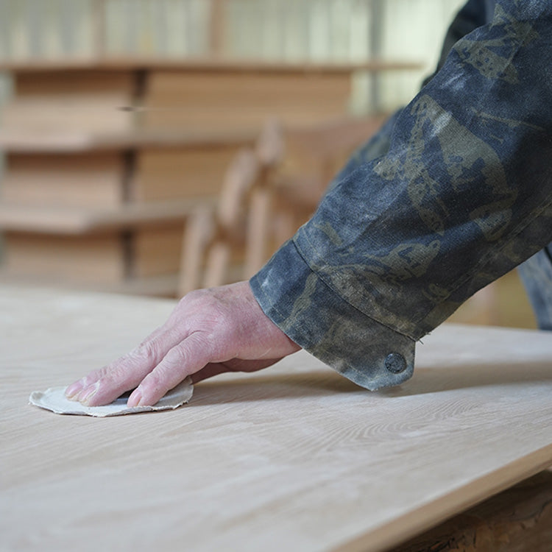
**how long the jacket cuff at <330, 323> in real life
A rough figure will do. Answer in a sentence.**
It measures roughly 6 in.

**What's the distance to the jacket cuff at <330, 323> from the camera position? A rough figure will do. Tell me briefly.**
Roughly 43 in from the viewpoint.

